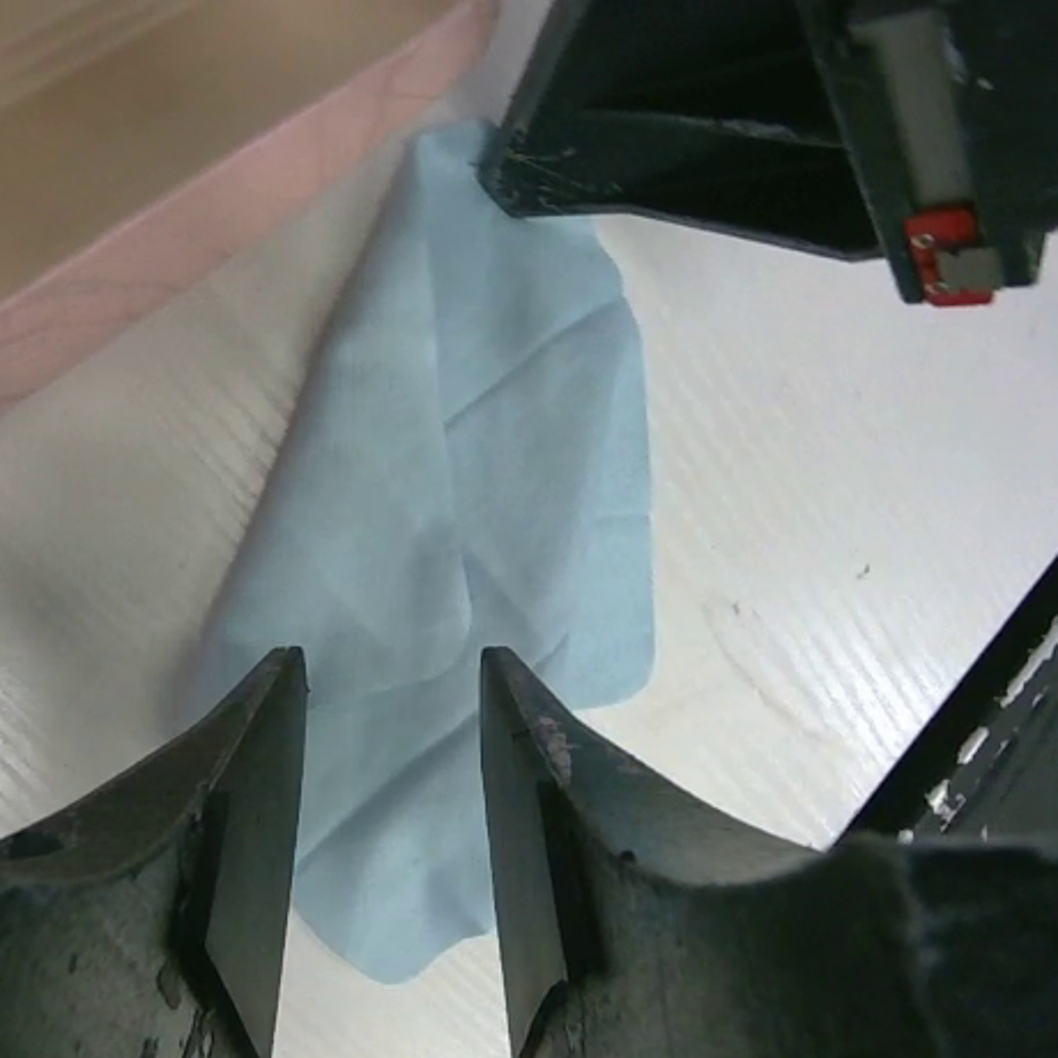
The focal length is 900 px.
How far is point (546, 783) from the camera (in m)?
0.088
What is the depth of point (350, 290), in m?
0.172
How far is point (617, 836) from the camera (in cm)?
7.4
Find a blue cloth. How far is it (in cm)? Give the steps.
Position in the image: (451, 511)
Endpoints: (315, 929), (594, 236)
Size in pixels = √((594 - 315)² + (929 - 236)²) = 747 px
Real size ≈ 15.2 cm
Depth = focal length · real size / size in pixels = 900 · 15.2 / 747 = 18.3 cm
